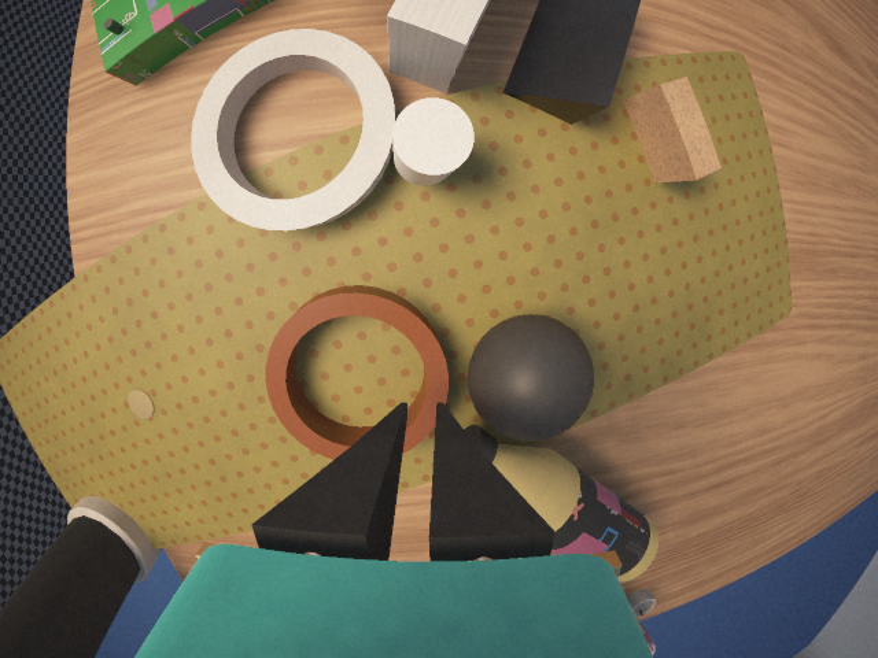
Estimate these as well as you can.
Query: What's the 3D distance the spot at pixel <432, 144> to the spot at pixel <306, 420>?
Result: roughly 0.16 m
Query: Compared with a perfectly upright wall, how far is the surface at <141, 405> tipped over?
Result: roughly 90°
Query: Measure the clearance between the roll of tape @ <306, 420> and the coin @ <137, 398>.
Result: roughly 0.10 m
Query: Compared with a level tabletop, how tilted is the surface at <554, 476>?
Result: roughly 57°
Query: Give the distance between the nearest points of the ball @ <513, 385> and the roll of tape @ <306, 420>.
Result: roughly 0.01 m
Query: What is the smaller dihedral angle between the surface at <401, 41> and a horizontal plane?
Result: roughly 90°
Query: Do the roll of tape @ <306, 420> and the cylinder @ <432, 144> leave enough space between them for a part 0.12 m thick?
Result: no
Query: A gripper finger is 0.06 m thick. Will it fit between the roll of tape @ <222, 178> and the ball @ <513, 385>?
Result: yes
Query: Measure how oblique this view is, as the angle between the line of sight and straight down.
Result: roughly 16°
